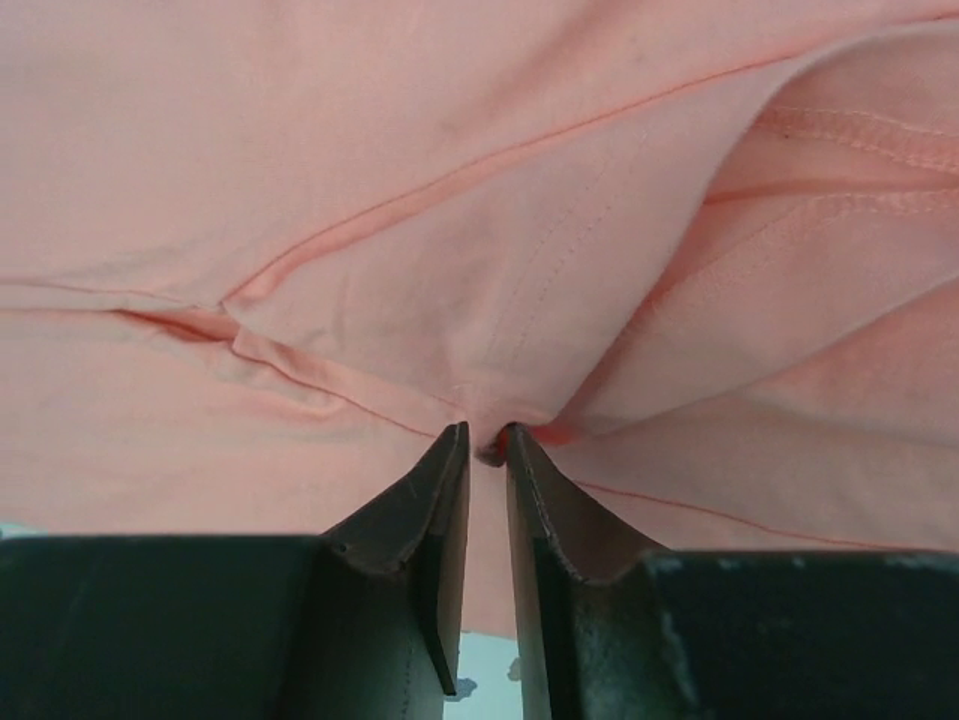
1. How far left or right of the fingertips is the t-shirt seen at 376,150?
2.8 centimeters left
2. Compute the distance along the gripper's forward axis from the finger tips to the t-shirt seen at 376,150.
5.5 centimeters
